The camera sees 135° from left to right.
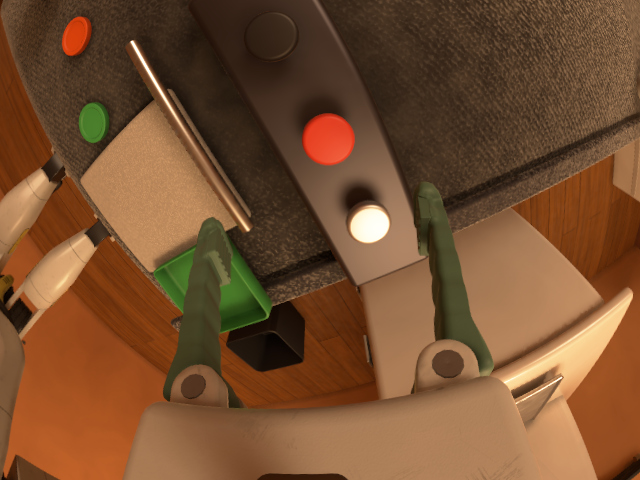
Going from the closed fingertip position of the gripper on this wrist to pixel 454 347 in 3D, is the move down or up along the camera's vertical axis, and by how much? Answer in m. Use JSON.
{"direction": "down", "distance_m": 0.044}

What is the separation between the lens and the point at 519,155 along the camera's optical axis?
0.901 feet

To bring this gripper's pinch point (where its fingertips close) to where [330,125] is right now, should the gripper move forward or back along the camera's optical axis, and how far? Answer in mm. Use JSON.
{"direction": "forward", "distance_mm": 28}

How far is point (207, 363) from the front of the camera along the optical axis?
0.088 metres

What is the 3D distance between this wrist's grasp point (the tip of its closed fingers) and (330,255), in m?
0.187

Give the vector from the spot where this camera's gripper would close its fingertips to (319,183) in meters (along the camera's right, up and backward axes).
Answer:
(0.001, 0.042, -0.087)

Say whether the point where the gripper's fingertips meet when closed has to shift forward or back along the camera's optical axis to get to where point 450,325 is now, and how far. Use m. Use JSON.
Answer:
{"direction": "back", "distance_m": 0.099}

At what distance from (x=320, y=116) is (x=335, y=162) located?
41 millimetres

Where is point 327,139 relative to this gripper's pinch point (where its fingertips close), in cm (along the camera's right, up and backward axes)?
(0.7, 6.8, -3.5)

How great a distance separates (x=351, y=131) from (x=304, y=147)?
41 mm

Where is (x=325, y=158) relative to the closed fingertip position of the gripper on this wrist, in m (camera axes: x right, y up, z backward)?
(0.006, 0.055, -0.044)

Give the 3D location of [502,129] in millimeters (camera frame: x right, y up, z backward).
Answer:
(221, 134, -259)

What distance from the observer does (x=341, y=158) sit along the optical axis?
22.0cm

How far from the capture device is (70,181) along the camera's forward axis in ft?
3.202

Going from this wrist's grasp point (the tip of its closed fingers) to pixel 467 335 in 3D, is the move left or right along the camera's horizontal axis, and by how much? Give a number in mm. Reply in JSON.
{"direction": "right", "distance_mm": 47}

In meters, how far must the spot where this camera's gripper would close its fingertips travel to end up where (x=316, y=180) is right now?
0.096

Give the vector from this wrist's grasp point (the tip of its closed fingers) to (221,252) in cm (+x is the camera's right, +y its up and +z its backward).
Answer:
(-5.6, -2.1, 2.4)

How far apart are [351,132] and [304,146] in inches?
1.59

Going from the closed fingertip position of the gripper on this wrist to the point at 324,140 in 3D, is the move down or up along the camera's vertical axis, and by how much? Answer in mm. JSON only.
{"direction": "up", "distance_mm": 68}

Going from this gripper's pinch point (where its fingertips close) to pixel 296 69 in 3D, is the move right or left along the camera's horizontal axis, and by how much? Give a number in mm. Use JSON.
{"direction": "left", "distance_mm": 19}
